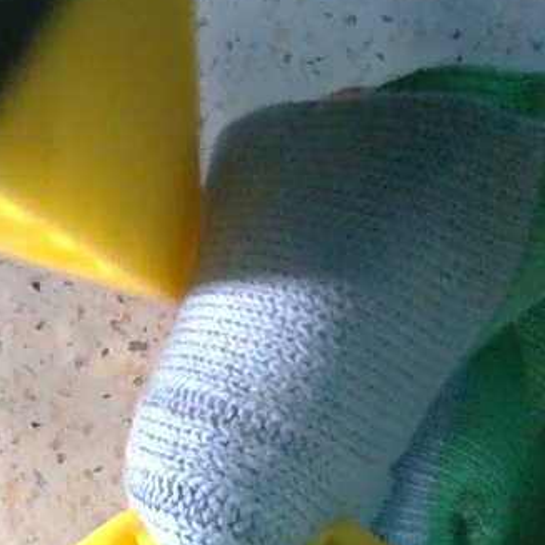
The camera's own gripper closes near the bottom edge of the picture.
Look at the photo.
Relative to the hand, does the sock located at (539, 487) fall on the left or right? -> right
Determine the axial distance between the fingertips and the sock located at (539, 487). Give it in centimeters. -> 3.0 cm
